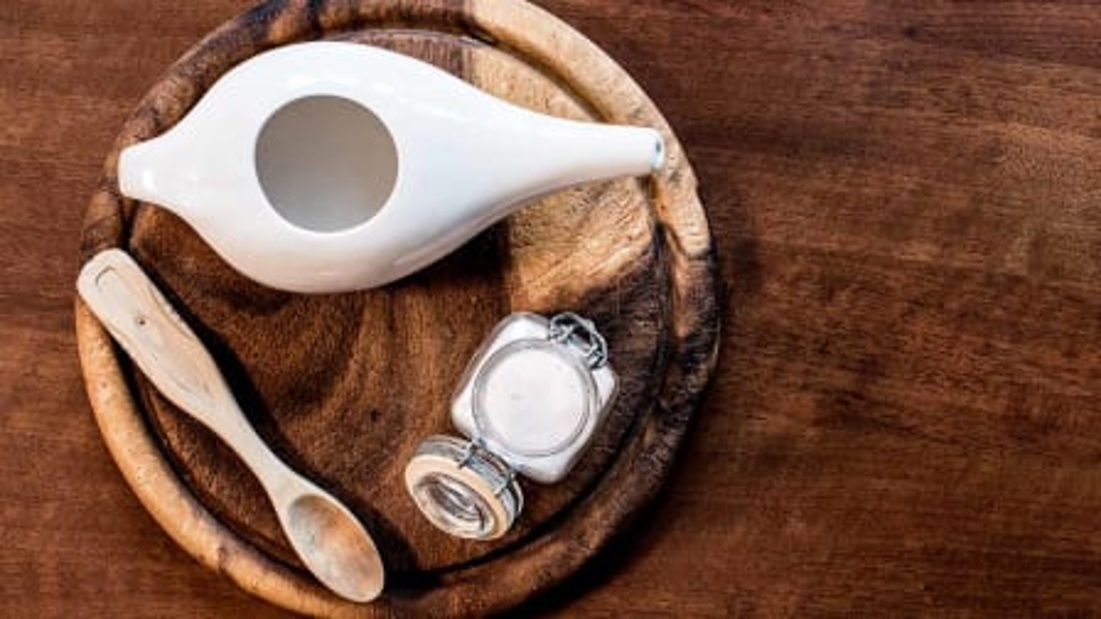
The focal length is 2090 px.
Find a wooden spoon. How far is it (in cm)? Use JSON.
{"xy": [224, 416], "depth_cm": 73.1}
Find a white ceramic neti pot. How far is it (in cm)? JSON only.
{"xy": [360, 165], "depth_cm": 72.8}
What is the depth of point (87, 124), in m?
0.767
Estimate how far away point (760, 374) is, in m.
0.757
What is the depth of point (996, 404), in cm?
76.1
